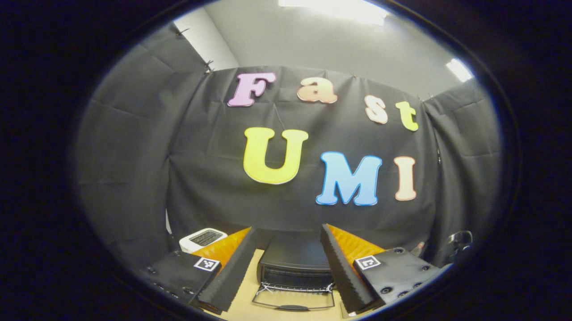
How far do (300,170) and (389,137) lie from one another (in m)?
0.624

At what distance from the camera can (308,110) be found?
0.764m

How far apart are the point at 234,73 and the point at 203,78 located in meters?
0.300

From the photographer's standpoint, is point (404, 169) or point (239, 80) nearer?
point (404, 169)

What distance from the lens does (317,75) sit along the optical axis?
79.6cm

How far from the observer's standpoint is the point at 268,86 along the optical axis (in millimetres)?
796

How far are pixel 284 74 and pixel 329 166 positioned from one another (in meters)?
0.762

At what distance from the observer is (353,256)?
0.074 meters

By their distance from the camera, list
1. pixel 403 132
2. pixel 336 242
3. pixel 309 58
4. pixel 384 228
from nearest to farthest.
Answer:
pixel 336 242, pixel 384 228, pixel 403 132, pixel 309 58

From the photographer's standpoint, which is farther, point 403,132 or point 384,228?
point 403,132

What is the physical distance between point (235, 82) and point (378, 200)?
126.3 centimetres

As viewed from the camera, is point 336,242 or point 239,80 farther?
point 239,80

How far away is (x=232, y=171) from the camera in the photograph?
718mm

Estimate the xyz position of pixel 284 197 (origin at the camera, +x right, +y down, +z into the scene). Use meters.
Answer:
(-0.008, 0.194, 0.706)

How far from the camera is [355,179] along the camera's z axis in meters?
0.702

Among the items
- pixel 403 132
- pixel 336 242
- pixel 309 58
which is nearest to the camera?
pixel 336 242

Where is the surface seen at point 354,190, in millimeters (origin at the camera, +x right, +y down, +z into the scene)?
(366, 163, 694)

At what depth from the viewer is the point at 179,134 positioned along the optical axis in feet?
2.446

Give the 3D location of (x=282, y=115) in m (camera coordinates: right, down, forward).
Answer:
(-0.022, -0.312, 0.769)

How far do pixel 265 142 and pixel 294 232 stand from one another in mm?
566

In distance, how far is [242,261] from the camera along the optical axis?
86mm

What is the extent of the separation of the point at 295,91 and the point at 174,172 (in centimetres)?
97.1

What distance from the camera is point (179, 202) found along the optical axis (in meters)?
0.688
